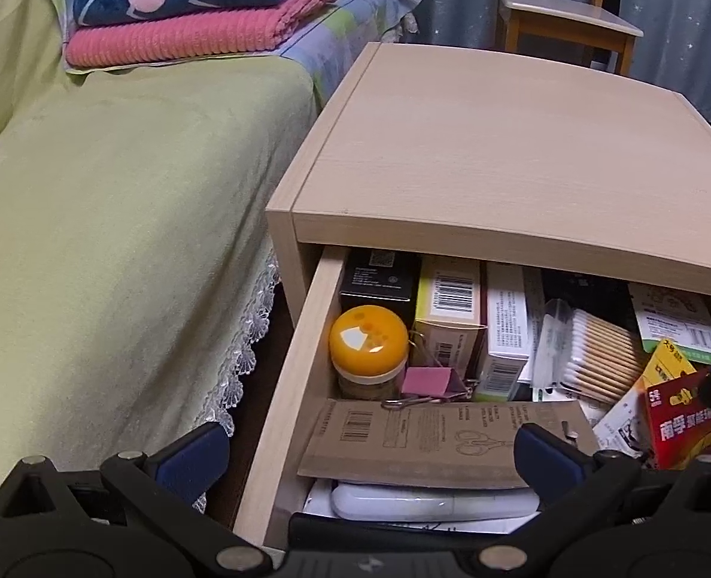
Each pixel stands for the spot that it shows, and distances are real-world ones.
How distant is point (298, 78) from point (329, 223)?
520mm

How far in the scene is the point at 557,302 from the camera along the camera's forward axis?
0.281 m

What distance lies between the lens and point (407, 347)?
0.245 metres

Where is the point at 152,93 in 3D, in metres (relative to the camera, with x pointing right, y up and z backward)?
(-0.302, 0.294, -0.563)

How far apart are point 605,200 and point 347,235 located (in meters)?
0.165

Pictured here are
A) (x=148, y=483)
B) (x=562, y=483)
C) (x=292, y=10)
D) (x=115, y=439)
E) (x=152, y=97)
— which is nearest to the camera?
(x=148, y=483)

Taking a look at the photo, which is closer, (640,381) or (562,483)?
(562,483)

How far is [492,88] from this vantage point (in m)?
0.360

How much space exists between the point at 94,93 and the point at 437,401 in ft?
2.557

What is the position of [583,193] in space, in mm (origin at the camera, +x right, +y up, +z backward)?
(143, 63, -249)

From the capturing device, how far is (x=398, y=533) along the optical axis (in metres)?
0.187

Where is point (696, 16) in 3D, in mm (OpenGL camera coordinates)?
(1182, 1012, -988)

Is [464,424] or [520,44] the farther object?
[520,44]

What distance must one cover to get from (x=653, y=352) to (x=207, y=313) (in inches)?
16.96

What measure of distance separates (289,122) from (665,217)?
0.529 metres

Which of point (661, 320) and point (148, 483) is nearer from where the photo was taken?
point (148, 483)

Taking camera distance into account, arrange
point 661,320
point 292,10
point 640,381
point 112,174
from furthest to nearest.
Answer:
point 292,10, point 112,174, point 661,320, point 640,381

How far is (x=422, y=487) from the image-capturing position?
0.200 metres

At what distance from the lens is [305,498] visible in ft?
0.692

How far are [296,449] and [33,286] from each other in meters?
0.291

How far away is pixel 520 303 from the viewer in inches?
10.18

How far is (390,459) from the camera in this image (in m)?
0.207

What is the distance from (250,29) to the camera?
64.8cm
